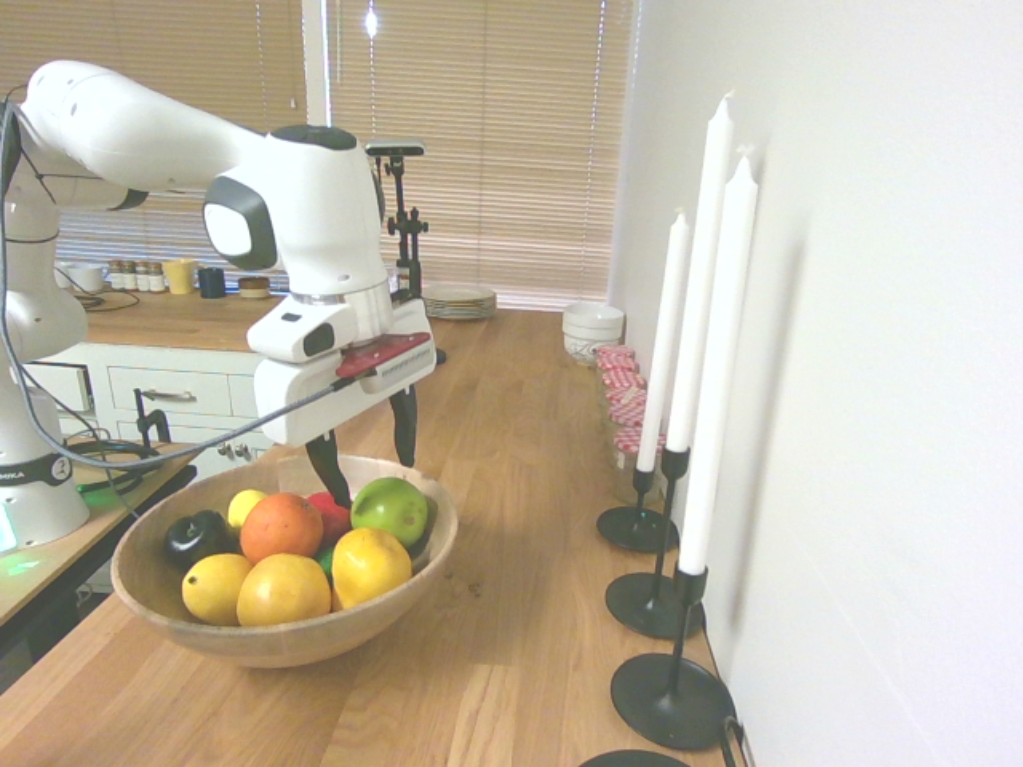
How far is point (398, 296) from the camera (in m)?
0.63
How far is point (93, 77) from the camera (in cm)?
64.6
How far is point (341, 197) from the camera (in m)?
0.50
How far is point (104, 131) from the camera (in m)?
0.63
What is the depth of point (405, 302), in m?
0.64
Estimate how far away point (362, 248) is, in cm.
53.1
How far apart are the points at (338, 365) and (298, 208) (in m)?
0.14
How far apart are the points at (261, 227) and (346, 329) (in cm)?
10.9
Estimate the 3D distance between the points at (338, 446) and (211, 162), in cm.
35.5
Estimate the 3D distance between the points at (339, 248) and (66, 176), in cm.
46.5
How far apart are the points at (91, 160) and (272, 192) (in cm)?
28.6
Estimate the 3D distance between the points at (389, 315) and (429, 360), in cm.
9.9
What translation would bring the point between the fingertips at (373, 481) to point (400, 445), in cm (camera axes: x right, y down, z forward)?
2.6, -3.7, 1.6
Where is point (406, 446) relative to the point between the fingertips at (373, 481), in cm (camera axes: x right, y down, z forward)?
3.3, -3.6, 1.3
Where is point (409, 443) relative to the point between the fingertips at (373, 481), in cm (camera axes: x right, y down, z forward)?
3.6, -3.9, 1.6
